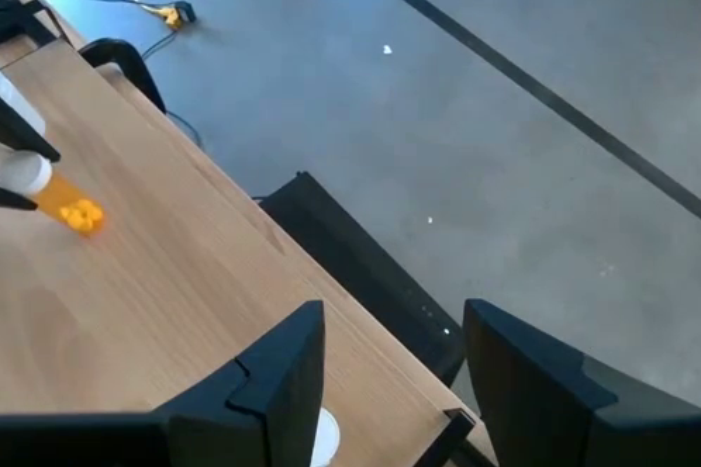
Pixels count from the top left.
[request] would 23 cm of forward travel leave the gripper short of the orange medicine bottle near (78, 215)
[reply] Nope
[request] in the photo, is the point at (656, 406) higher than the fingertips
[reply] Nope
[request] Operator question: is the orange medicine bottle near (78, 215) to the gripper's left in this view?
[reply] Yep
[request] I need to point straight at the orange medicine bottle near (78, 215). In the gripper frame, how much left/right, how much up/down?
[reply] 18.4 cm left, 2.9 cm down
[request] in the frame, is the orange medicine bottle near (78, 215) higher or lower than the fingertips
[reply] Higher
